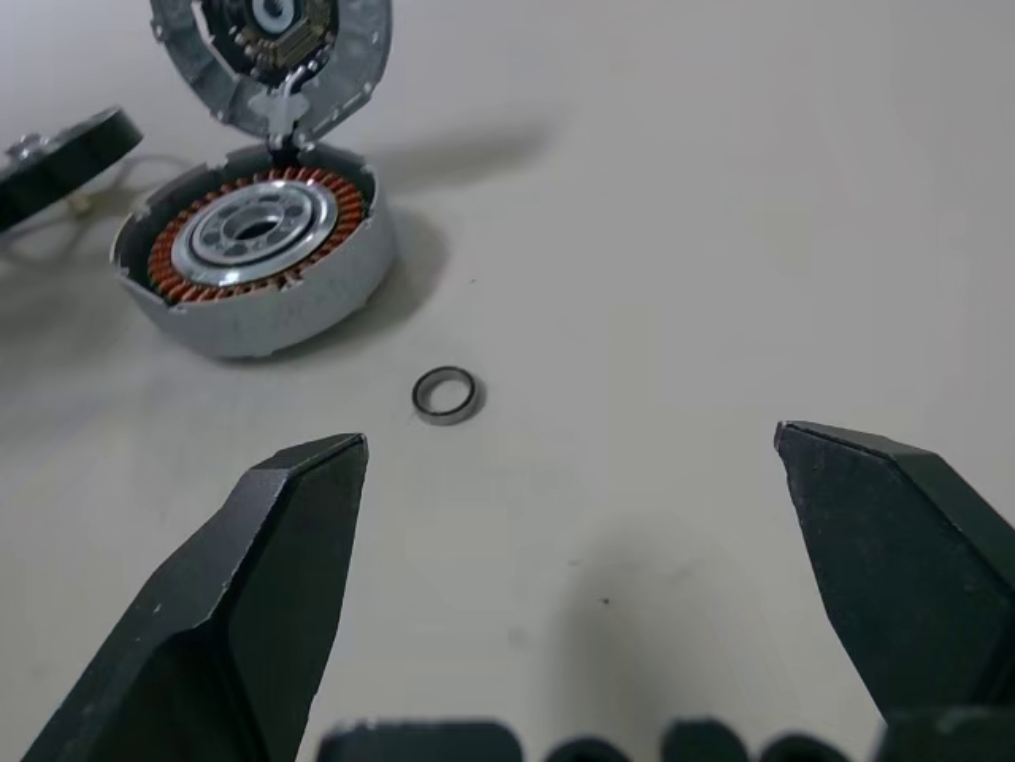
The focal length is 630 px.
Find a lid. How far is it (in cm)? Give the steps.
Pixel: (283, 70)
Opposite edges: (181, 73), (381, 73)
Apparent size = 381 - 181 = 200 px
Actual size ≈ 7.2 cm
Depth = focal length · actual size / apparent size = 630 · 7.2 / 200 = 22.7 cm
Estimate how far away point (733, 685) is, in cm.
12.9
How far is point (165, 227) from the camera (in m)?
0.22
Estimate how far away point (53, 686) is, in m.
0.15
